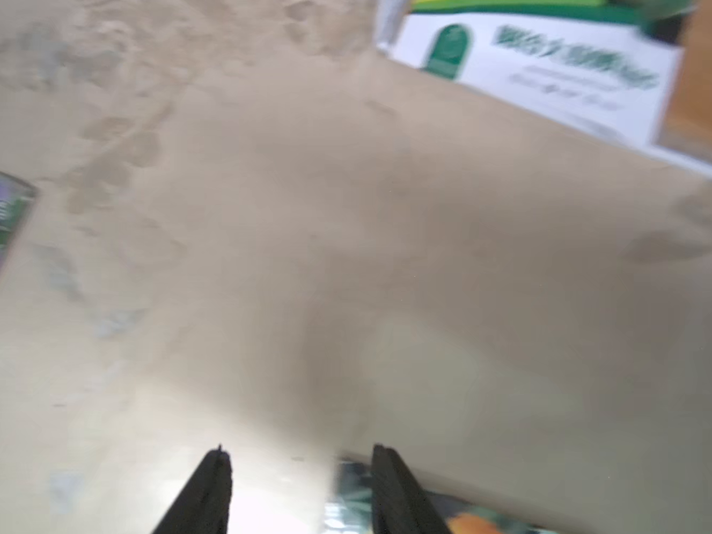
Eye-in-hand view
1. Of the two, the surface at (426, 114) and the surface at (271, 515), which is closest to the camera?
The surface at (271, 515)
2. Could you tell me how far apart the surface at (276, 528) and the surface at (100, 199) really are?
16.8 cm
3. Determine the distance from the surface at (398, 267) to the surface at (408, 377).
4.5 cm
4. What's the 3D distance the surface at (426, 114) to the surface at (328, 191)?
5.9 cm
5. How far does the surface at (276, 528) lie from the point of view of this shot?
14.8 cm
